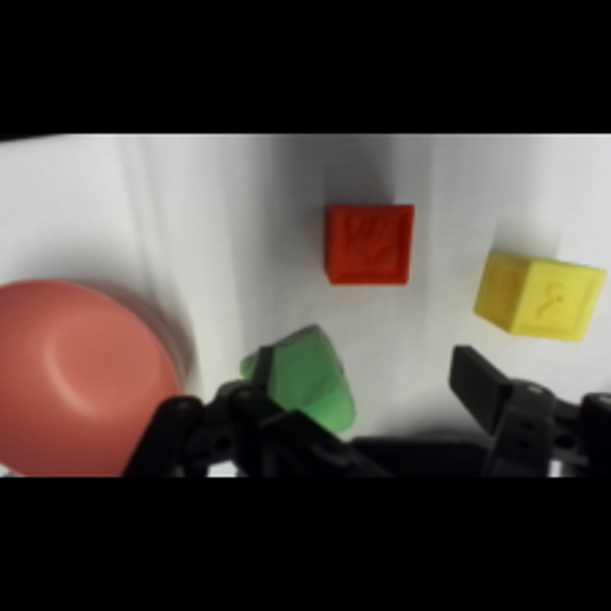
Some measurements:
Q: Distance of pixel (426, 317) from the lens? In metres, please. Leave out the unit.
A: 0.298
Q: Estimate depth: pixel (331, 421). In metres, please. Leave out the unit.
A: 0.280
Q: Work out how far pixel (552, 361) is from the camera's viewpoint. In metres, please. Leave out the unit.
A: 0.309
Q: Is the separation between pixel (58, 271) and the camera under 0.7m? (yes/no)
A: Yes
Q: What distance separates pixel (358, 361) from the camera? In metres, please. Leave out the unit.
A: 0.308
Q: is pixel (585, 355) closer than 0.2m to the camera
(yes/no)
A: No
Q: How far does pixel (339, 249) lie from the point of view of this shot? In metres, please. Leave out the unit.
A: 0.233
